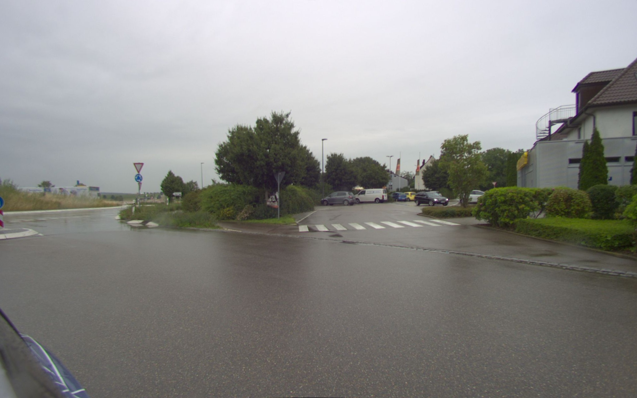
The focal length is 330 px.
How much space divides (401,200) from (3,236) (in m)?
45.1

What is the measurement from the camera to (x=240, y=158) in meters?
19.0

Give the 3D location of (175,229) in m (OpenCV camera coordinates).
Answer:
(-7.11, 1.59, 17.05)

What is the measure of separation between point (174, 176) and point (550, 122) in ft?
217

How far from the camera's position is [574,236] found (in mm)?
8814

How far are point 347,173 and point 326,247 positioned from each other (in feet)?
118

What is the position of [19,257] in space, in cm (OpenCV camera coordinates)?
(-808, 159, 910)

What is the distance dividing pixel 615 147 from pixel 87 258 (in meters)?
23.7

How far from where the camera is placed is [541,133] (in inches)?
1066

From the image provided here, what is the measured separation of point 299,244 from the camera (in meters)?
10.4

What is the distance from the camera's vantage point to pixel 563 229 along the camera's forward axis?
363 inches

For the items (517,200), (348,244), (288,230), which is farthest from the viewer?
(288,230)

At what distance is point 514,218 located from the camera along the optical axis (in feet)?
37.9

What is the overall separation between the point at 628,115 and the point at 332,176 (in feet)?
98.0

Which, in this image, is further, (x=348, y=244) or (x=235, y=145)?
(x=235, y=145)

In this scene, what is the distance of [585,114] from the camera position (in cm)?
2342

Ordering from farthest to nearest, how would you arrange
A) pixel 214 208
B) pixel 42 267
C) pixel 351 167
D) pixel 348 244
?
pixel 351 167
pixel 214 208
pixel 348 244
pixel 42 267

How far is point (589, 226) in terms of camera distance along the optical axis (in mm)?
8791

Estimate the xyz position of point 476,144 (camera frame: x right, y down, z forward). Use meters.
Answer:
(8.89, -2.84, 18.00)

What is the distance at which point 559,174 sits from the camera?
18.5 m

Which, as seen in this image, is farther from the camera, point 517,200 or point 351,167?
point 351,167

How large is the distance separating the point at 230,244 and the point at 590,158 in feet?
55.4

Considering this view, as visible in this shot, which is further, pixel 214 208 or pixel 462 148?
pixel 214 208
